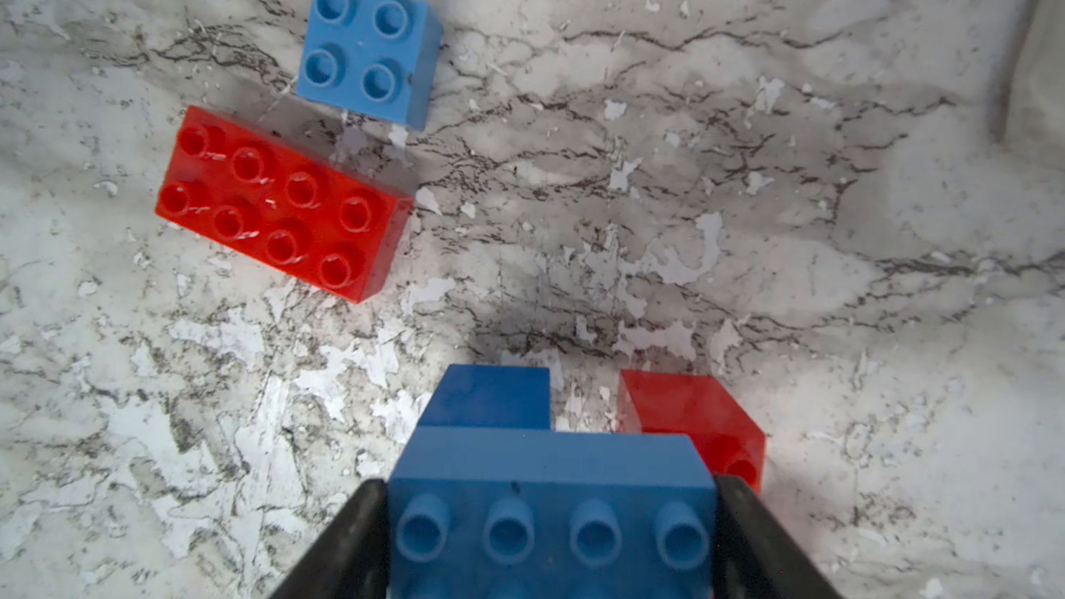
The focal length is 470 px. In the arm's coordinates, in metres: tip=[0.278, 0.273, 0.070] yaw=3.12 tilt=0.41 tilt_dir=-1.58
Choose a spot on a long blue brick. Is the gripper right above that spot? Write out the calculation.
Long blue brick: at (490, 397)
Spot straight below the gripper: (542, 510)
Error right in the image ≈ -0.014 m
Error up in the image ≈ 0.010 m
Image right, in the arm's axes = (cos(yaw), sin(yaw)) = (cos(3.12), sin(3.12)) = (-1.000, 0.022)
Image up, in the arm's axes = (-sin(yaw), cos(yaw)) = (-0.022, -1.000)
Move = error right · image right + error up · image up = -0.014 · (-1.000, 0.022) + 0.010 · (-0.022, -1.000) = (0.014, -0.010) m
Goal = tip + move = (0.278, 0.273) + (0.014, -0.010) = (0.292, 0.263) m
Distance to move = √(0.014² + (-0.010)²) = 0.017 m
Lined up (within 0.02 m)? 0.017 < 0.02, so yes
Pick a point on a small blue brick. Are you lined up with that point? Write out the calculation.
Small blue brick: at (374, 31)
Spot straight below the gripper: (542, 510)
Error right in the image ≈ -0.047 m
Error up in the image ≈ 0.102 m
Image right, in the arm's axes = (cos(yaw), sin(yaw)) = (cos(3.12), sin(3.12)) = (-1.000, 0.022)
Image up, in the arm's axes = (-sin(yaw), cos(yaw)) = (-0.022, -1.000)
Move = error right · image right + error up · image up = -0.047 · (-1.000, 0.022) + 0.102 · (-0.022, -1.000) = (0.045, -0.103) m
Goal = tip + move = (0.278, 0.273) + (0.045, -0.103) = (0.323, 0.170) m
Distance to move = √(0.045² + (-0.103)²) = 0.112 m
Lined up (within 0.02 m)? 0.112 ≥ 0.02, so no
